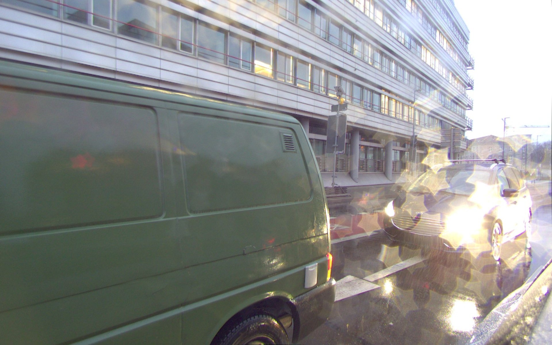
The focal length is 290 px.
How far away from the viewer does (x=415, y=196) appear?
222 inches

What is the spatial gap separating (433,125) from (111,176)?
36.3m

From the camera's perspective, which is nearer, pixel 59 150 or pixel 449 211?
pixel 59 150

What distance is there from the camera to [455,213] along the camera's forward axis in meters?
4.71

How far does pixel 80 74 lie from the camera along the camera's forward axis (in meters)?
1.24

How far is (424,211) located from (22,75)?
5.46 m

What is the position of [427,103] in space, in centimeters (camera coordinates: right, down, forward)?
(1610, -661, 2966)

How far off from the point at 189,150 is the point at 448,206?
194 inches

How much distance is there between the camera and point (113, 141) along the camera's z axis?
1165mm

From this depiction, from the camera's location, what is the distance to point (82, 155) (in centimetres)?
106

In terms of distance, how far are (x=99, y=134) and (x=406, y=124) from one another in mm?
28469

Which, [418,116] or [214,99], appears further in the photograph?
[418,116]

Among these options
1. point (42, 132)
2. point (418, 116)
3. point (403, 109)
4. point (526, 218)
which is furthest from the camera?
point (418, 116)

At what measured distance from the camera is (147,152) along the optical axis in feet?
4.06

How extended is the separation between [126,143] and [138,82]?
41 cm

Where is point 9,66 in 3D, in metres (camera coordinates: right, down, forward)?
(-1.00, -0.38, 1.08)

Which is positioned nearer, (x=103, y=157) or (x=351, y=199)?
(x=103, y=157)

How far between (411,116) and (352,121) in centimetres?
1080

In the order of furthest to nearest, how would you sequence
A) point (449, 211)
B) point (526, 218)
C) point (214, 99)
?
1. point (526, 218)
2. point (449, 211)
3. point (214, 99)

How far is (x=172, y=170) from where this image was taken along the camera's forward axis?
4.12 feet

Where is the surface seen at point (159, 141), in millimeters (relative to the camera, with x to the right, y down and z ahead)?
(-500, -118, 1266)

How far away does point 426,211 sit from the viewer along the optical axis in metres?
4.96

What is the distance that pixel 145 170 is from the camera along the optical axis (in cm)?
134
